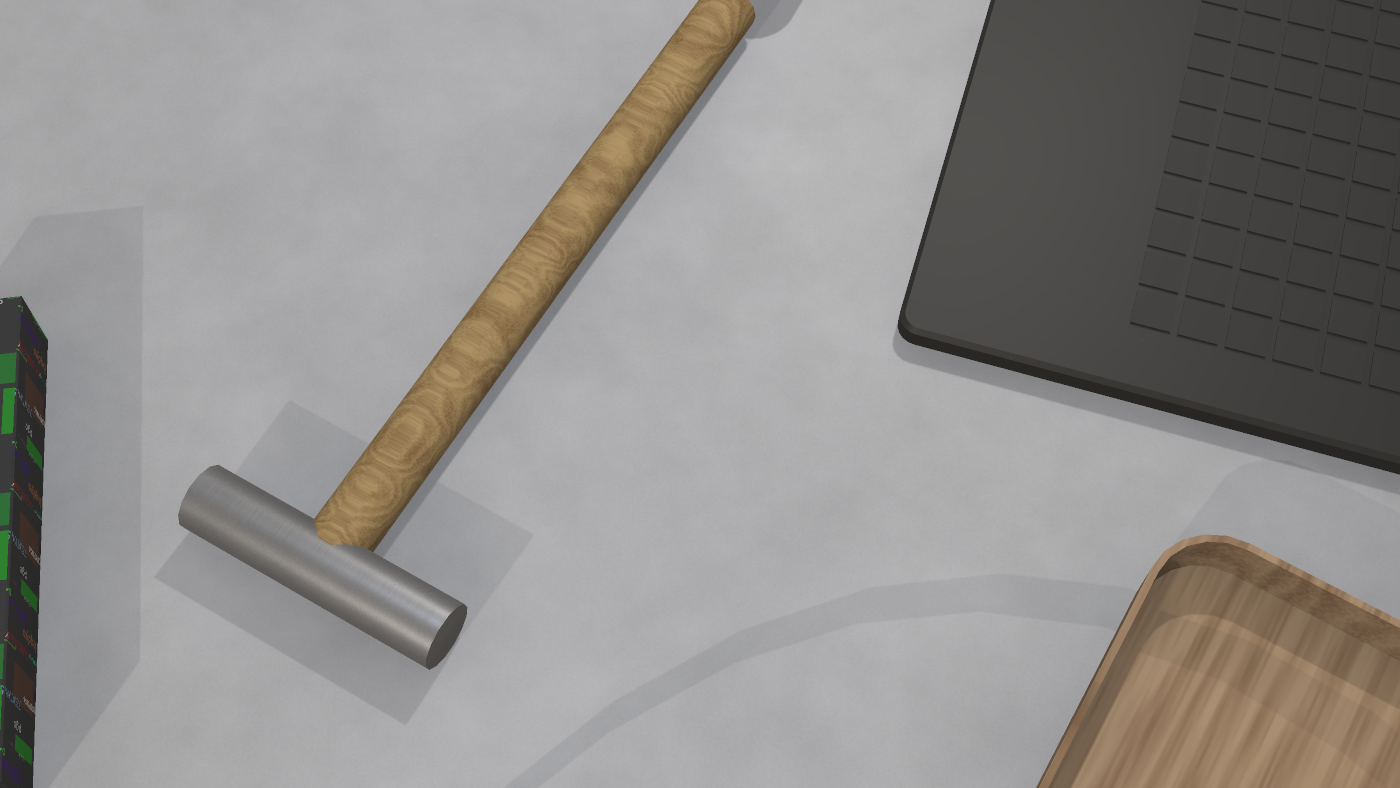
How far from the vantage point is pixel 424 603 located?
2.170ft

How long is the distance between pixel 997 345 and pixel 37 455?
374 mm

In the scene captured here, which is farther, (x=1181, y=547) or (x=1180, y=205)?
(x=1180, y=205)

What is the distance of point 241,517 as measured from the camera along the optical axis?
67.6cm

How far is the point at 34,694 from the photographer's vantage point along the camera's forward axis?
2.191 ft

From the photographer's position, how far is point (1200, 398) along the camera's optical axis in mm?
722

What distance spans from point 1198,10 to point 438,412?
38.0 centimetres

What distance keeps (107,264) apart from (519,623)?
23.4cm

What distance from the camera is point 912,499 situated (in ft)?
2.339

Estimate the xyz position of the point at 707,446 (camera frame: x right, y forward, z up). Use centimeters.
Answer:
(0.3, 72.2, -2.1)

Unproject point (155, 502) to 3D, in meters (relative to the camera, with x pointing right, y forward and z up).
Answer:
(-0.208, 0.707, -0.041)

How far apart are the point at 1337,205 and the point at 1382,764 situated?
0.234m

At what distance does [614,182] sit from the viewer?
0.752m

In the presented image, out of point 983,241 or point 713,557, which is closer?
point 713,557

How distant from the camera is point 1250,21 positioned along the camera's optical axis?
80.8cm

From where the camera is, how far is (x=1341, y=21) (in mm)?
809

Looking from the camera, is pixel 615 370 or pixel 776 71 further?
pixel 776 71

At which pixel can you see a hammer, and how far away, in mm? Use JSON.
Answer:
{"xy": [459, 377], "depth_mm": 706}
